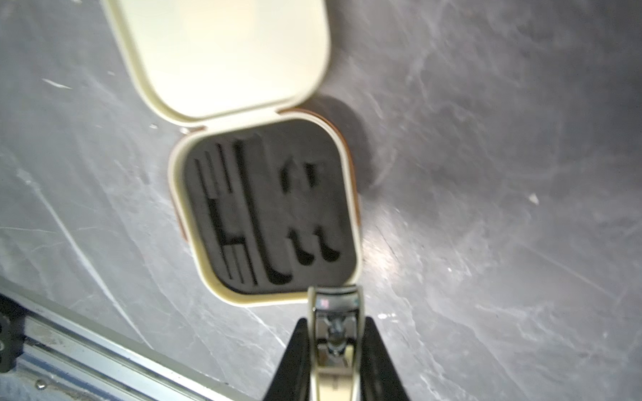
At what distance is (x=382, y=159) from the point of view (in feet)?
0.461

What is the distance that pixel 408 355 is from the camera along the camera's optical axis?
0.175 metres

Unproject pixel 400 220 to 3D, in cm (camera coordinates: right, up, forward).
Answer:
(4.9, -1.1, 14.9)

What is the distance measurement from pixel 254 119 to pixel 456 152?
0.377 ft

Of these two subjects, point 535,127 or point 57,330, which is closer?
point 535,127

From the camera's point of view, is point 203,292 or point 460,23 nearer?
point 460,23

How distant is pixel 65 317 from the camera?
212 millimetres

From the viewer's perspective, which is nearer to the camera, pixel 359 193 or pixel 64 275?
pixel 359 193

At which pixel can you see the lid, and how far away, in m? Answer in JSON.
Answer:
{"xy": [219, 47], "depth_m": 0.134}

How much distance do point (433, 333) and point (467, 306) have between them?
0.029 metres

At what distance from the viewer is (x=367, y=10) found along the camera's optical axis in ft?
0.397

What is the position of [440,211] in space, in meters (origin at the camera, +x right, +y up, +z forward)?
(0.071, -0.006, 0.144)

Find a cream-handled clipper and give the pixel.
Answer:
(334, 304)

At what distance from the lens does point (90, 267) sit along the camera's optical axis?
193mm

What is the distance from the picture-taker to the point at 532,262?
0.146 m

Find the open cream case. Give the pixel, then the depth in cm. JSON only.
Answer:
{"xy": [191, 215], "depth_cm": 15.3}

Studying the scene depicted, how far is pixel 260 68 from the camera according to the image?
0.134 meters

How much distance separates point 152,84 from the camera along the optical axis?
0.146m

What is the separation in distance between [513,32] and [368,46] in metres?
0.070

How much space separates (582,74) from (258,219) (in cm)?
18.4
